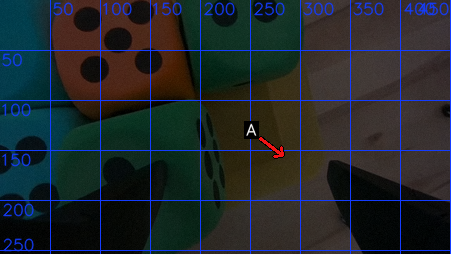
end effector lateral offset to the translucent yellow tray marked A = right by 46 millimeters
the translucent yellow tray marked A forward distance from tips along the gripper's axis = 117 millimeters
